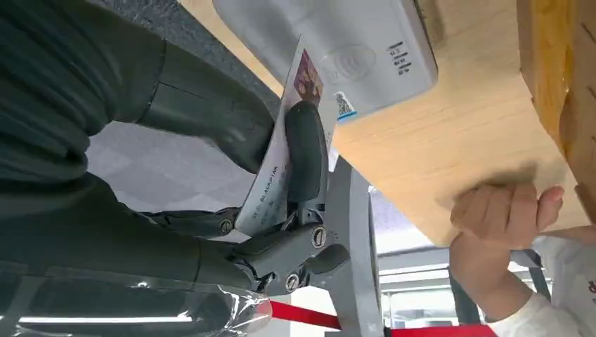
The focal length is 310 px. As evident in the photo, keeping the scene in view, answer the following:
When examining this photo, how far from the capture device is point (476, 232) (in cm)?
35.5

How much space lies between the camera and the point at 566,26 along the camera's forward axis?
116 mm

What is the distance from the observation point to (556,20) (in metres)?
0.121

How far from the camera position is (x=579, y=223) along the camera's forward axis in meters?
0.494

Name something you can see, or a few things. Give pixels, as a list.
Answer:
- card [281,169]

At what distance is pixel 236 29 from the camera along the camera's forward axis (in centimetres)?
15.1

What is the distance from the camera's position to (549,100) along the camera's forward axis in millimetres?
159
